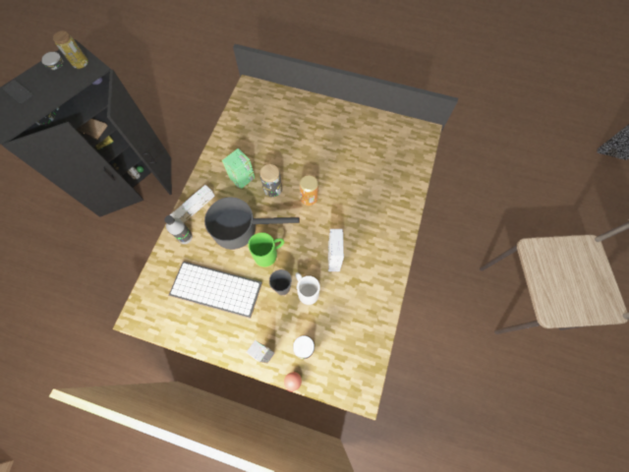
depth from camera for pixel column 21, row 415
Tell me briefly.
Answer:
Somewhere near 189 centimetres.
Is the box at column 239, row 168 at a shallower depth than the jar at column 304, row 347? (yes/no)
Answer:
No.
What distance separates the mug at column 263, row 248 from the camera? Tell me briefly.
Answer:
Close to 130 centimetres.
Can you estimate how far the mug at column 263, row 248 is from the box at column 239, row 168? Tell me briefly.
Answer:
30 centimetres or so.
